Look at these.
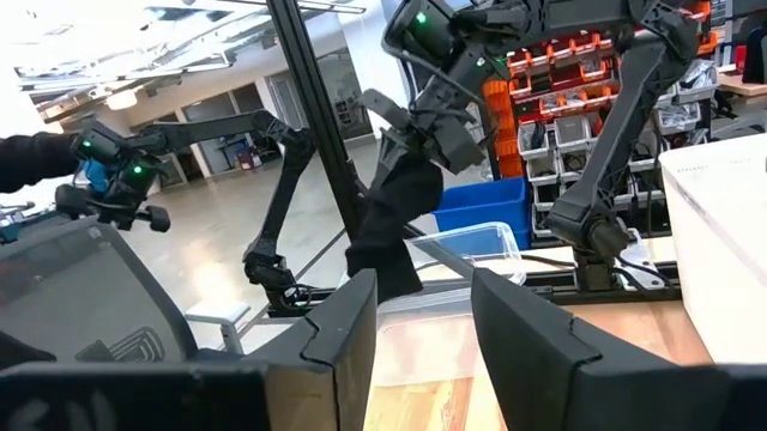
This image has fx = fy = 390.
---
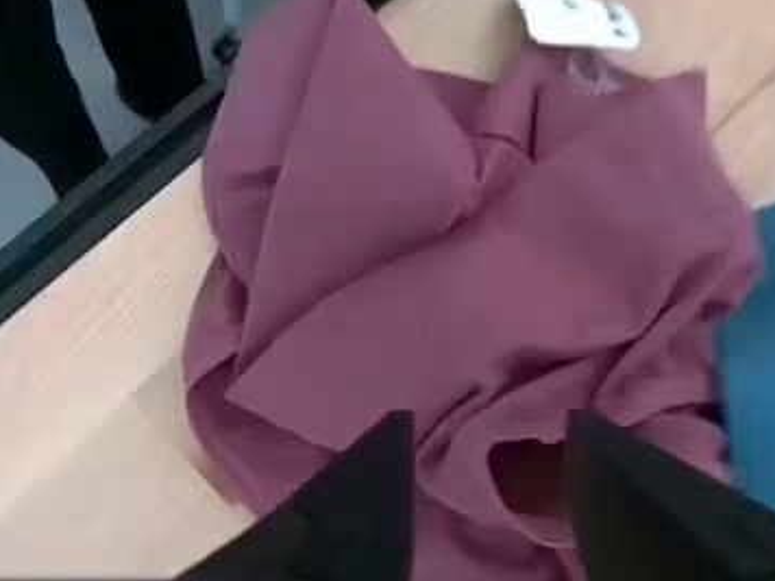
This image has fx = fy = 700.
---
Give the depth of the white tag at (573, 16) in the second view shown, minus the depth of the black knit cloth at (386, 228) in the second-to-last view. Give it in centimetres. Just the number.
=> -25.9
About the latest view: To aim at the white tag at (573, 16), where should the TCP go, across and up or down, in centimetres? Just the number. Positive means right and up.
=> [3.6, 6.7]
